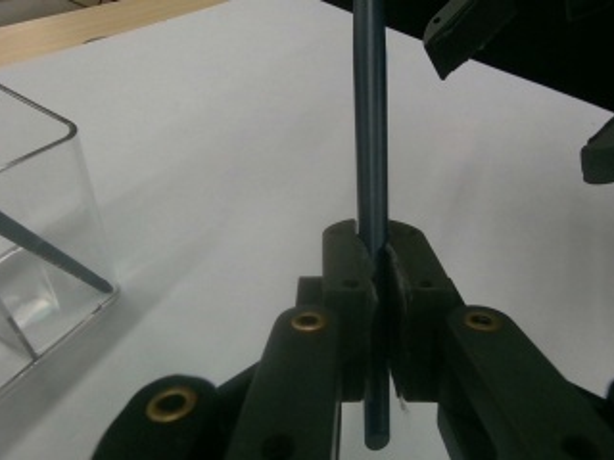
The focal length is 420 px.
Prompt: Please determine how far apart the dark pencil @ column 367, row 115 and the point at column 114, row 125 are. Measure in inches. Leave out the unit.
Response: 9.7

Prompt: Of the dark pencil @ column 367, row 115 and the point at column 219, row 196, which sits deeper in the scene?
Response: point at column 219, row 196

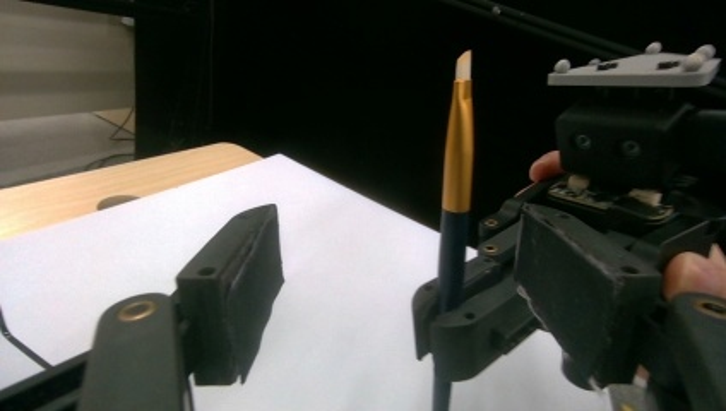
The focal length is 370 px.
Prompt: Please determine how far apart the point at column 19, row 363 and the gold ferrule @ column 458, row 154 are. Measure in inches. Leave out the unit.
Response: 10.8

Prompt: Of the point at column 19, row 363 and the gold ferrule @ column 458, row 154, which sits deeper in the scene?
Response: point at column 19, row 363

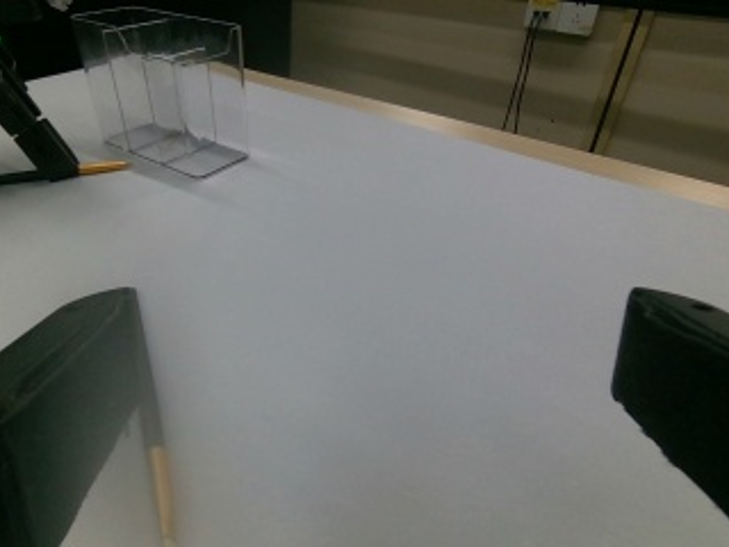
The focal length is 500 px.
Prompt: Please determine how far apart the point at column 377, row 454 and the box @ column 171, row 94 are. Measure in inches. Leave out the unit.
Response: 10.9

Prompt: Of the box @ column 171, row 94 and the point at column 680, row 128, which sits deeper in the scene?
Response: point at column 680, row 128

